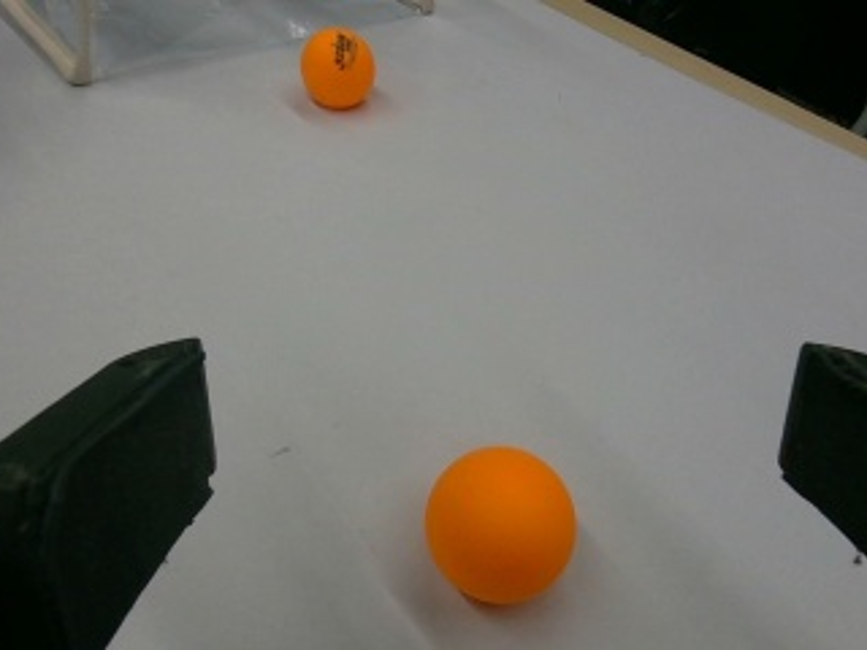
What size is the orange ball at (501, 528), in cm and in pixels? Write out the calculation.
Physical size ≈ 3.8 cm
Opposite edges: (501, 448), (501, 602)
Size in pixels = 602 - 448 = 154 px
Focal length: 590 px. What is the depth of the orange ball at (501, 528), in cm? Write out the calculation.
Distance = focal length × physical size / size in pixels = 590 × 3.8 / 154 = 14.6 cm
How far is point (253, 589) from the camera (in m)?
0.16
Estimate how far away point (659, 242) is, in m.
0.28
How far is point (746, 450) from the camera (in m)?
0.21
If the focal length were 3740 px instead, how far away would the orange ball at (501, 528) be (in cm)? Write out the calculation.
Distance = focal length × physical size / size in pixels = 3740 × 3.8 / 154 = 92.3 cm
